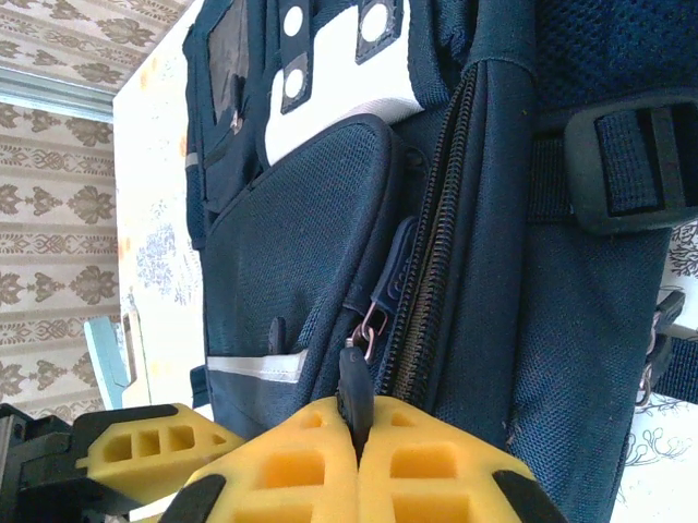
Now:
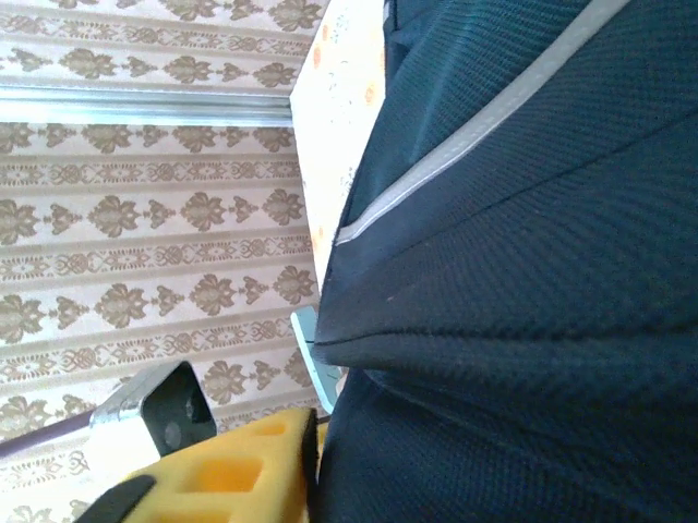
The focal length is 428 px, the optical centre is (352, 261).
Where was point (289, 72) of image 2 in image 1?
[116, 74]
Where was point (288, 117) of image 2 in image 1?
[109, 113]
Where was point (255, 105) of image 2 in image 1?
[72, 94]
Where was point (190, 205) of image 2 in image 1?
out of view
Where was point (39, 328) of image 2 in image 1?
out of view
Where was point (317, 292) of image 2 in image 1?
[119, 295]
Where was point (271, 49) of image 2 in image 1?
[96, 51]
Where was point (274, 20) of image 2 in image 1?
[102, 30]
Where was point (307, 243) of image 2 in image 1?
[114, 245]
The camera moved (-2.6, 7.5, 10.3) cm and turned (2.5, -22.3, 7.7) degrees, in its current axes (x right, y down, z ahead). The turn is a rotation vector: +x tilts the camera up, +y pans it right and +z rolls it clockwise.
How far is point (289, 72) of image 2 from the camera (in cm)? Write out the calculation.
Match in image 1: (116, 74)
Lens distortion: small
With the camera's turn undone = (116, 74) rotated by (-2.5, 22.3, -7.7) degrees = (287, 136)
Parallax in y = 136 - 72 = 64 px
Pixels from centre = 136 - 261 = -125 px
Depth = (focal length × move down - pixels from centre × move ahead) / parallax = (428 × 7.5 - (-125) × 10.3) / 64 = (3210 - (-1287.5)) / 64 = 4497.5 / 64 = 70.3 cm
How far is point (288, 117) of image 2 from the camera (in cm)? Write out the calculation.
Match in image 1: (109, 113)
Lens distortion: small
With the camera's turn undone = (109, 113) rotated by (-2.5, 22.3, -7.7) degrees = (285, 170)
Parallax in y = 170 - 117 = 53 px
Pixels from centre = 170 - 261 = -91 px
Depth = (focal length × move down - pixels from centre × move ahead) / parallax = (428 × 7.5 - (-91) × 10.3) / 53 = (3210 - (-937.3)) / 53 = 4147.3 / 53 = 78.3 cm
